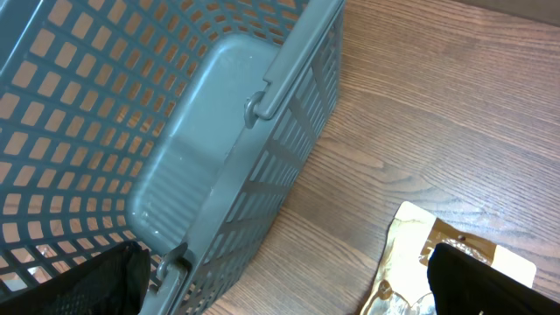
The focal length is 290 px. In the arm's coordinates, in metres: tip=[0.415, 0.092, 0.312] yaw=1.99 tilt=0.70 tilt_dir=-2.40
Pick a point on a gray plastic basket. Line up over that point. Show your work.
Gray plastic basket: pixel (168, 101)
Spot straight below the gripper: (339, 227)
Error right in the picture ≈ -0.253 m
Error up in the picture ≈ 0.186 m
Picture right, in the arm's axes = (cos(yaw), sin(yaw)) = (cos(1.99), sin(1.99)) = (-0.407, 0.913)
Picture up, in the arm's axes = (-sin(yaw), cos(yaw)) = (-0.913, -0.407)
Move = error right × picture right + error up × picture up = -0.253 × (-0.407, 0.913) + 0.186 × (-0.913, -0.407) = (-0.067, -0.307) m
Goal = tip + move = (0.415, 0.092) + (-0.067, -0.307) = (0.348, -0.215) m
Length of the move = √((-0.067)² + (-0.307)²) = 0.314 m
Lined up before the move (within 0.02 m)? 0.314 ≥ 0.02, so no
